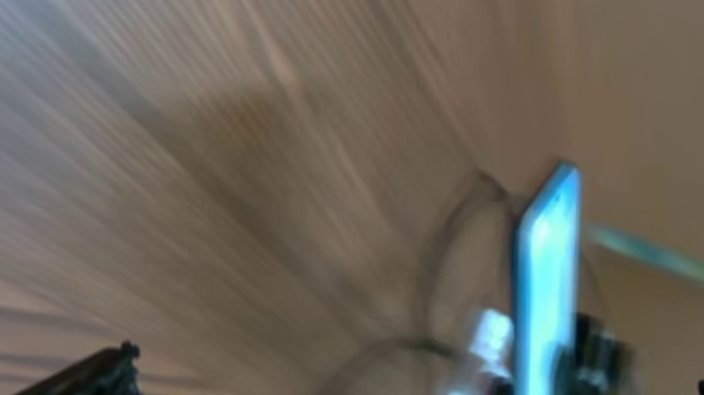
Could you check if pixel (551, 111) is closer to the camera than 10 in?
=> No
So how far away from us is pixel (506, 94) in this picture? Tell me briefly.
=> Approximately 21.7 in.
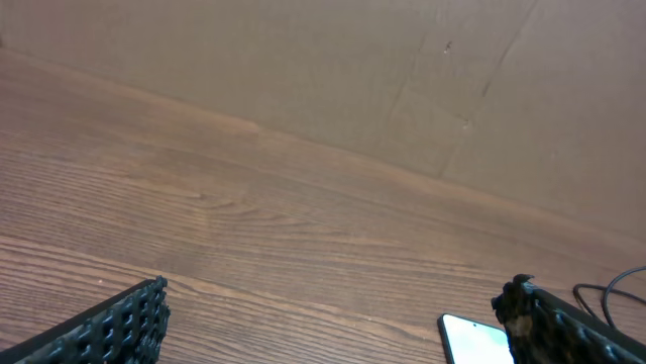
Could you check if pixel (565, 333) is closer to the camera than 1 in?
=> No
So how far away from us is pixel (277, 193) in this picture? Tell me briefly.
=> Approximately 17.2 in.
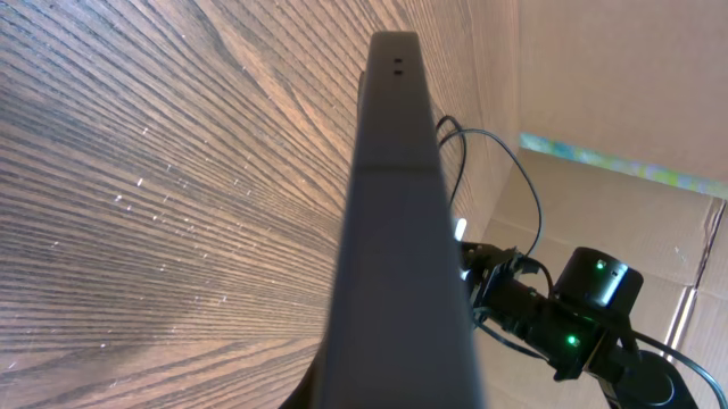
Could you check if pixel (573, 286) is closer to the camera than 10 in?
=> No
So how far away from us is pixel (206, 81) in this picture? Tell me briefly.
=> Approximately 6.8 in.
